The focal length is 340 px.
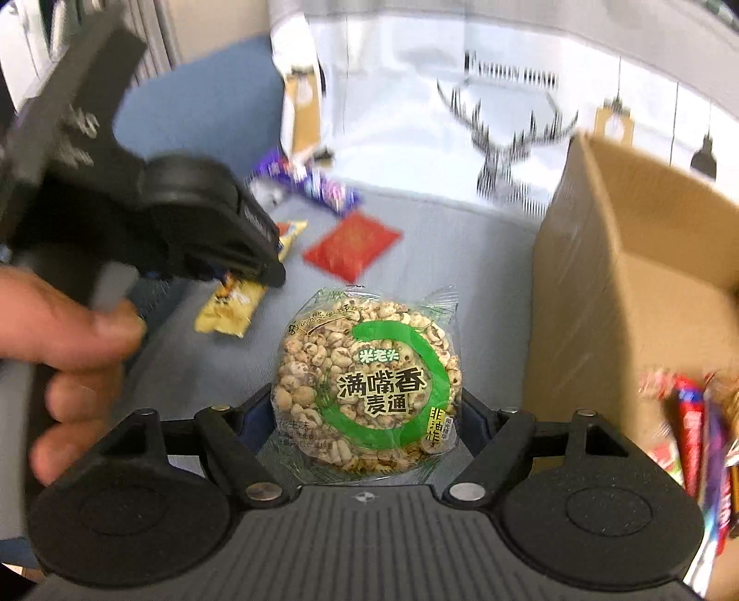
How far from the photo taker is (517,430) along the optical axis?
0.080 meters

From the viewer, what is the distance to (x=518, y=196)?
0.355 m

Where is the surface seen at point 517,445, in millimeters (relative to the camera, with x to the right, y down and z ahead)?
(36, 32, 72)

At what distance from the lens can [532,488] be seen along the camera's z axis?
54 millimetres

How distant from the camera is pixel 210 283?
28.8 centimetres

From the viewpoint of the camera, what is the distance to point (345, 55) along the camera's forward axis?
384mm

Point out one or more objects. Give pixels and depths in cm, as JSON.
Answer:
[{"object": "cardboard box", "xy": [601, 286], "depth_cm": 13.5}, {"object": "deer-print cloth", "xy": [508, 115], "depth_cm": 37.2}, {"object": "round puffed-grain cake pkt", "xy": [367, 384], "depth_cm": 11.5}]

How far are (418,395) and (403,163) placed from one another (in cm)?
35.7

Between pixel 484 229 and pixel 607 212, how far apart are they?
0.593 ft

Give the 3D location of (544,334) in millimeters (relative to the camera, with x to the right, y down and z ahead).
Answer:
(120, 16, 211)

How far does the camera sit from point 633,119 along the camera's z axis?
0.989 ft

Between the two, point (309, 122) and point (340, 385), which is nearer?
point (340, 385)

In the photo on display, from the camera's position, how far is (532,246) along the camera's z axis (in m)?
0.306

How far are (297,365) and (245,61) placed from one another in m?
0.385

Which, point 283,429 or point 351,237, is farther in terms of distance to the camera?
point 351,237

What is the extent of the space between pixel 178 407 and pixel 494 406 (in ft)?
0.725

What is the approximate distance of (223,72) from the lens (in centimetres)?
28.5

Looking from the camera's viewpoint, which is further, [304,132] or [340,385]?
[304,132]
